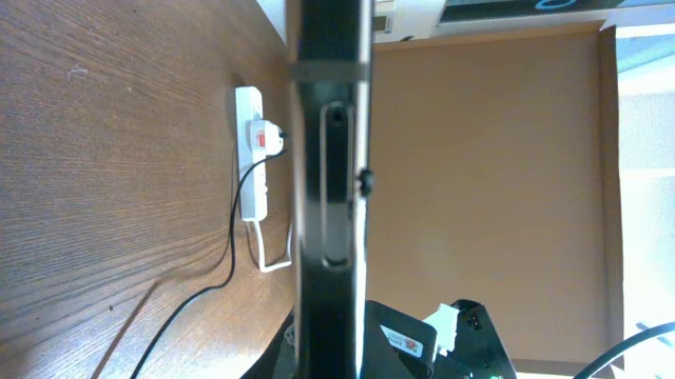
Of the surface at (536, 363) and the surface at (345, 108), which has the smaller depth?
The surface at (345, 108) is the nearer one.
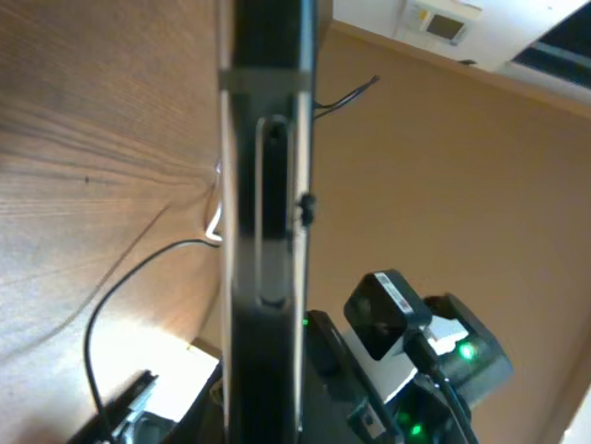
Of the surface at (59, 94) and the surface at (587, 323), which has the smaller depth?
The surface at (59, 94) is the nearer one.
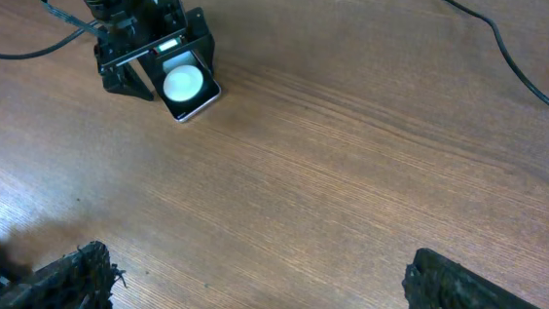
Of the surface at (28, 57) and the surface at (465, 128), which has the smaller depth?
The surface at (465, 128) is the nearer one.
